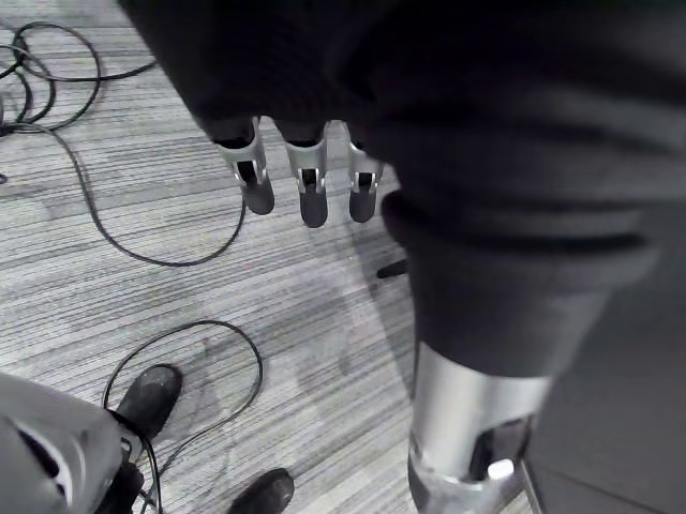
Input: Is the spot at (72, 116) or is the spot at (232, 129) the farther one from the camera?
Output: the spot at (72, 116)
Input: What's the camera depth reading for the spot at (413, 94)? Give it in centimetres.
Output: 4.5 cm
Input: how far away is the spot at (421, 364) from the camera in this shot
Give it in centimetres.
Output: 6.1 cm
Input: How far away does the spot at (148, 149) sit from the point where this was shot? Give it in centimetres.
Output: 56.3 cm
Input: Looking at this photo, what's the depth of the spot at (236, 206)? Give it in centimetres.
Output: 61.5 cm
